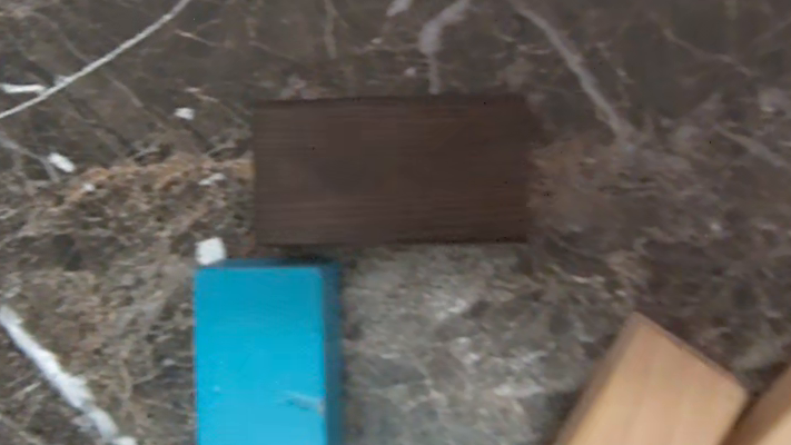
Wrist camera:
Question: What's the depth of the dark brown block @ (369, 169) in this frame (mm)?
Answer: 160 mm

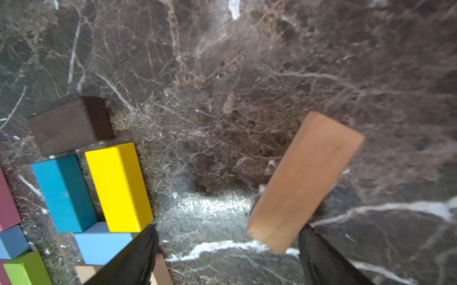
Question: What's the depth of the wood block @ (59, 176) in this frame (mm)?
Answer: 125 mm

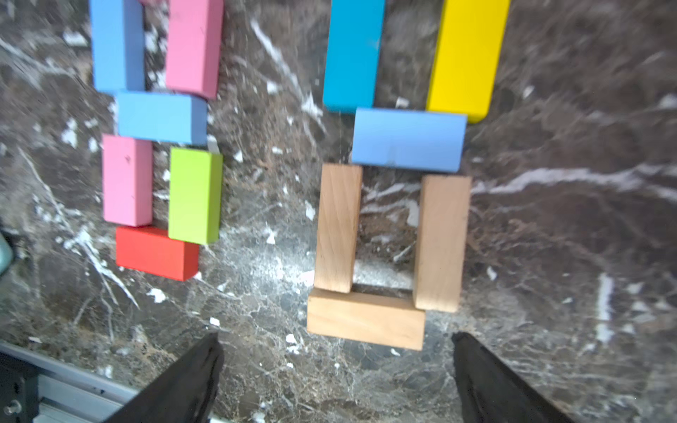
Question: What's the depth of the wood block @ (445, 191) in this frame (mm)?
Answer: 134 mm

